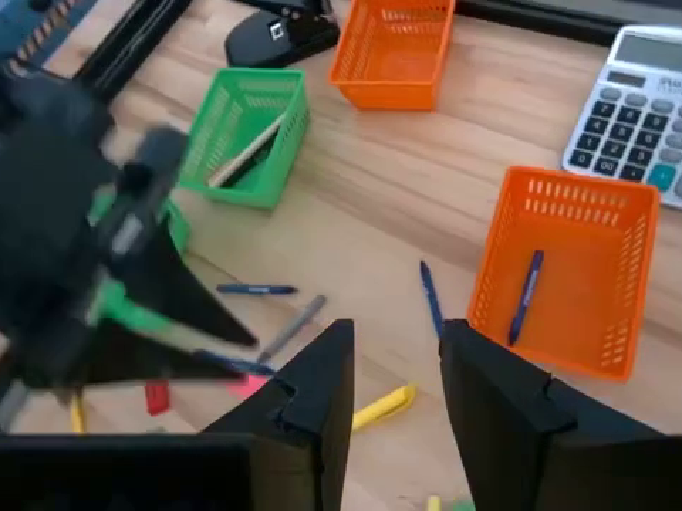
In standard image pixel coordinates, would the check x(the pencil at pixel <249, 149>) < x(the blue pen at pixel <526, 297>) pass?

Yes.

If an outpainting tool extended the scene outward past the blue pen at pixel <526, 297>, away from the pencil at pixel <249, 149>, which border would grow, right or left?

Right.

